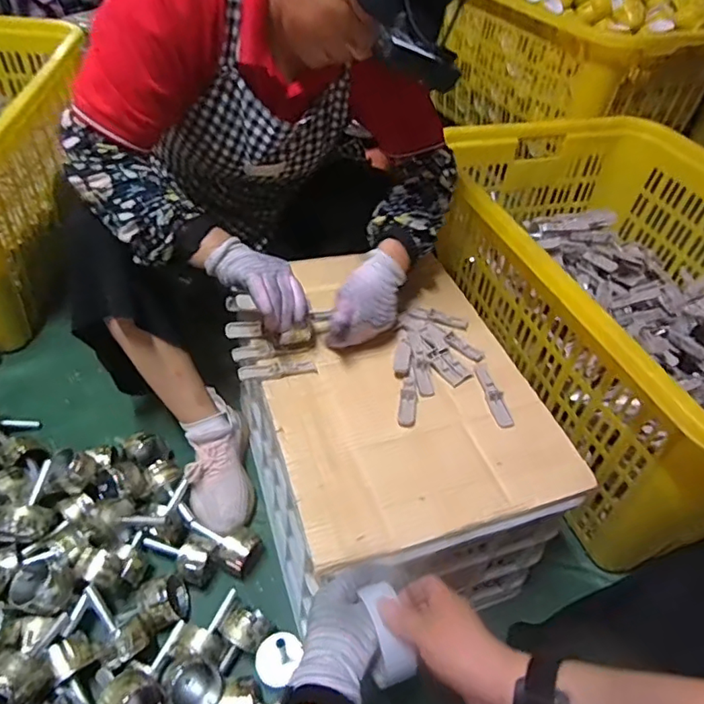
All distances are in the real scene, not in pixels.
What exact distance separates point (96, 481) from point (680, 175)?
4.180 ft

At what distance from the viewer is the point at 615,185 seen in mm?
1259

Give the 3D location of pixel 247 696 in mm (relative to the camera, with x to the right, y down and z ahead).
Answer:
(-127, 421, 656)

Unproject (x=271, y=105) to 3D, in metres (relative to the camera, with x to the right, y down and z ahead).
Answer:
(-0.107, -0.332, 0.728)

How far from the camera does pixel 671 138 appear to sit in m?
1.126

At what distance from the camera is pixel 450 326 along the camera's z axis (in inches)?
31.17

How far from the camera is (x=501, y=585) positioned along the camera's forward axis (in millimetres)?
788

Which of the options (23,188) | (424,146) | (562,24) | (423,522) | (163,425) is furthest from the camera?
(562,24)

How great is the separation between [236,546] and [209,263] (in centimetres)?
40.9

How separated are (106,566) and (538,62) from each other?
5.028 ft

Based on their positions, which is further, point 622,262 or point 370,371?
point 622,262

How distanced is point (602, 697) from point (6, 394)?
3.620 ft

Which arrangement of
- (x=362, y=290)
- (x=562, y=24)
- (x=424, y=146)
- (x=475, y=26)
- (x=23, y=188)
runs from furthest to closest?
1. (x=475, y=26)
2. (x=562, y=24)
3. (x=23, y=188)
4. (x=424, y=146)
5. (x=362, y=290)

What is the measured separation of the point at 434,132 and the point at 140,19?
1.394 feet

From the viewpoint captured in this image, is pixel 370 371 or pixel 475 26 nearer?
pixel 370 371

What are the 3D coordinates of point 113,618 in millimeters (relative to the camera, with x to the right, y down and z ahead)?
(-306, 344, 698)

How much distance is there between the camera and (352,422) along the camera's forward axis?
2.177ft

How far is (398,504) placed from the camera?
58.7 centimetres

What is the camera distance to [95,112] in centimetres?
65.4

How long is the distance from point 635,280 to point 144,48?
100.3cm

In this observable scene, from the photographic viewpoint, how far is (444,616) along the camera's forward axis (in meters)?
0.431

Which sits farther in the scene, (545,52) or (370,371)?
(545,52)

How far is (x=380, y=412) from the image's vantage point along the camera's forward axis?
0.675 meters
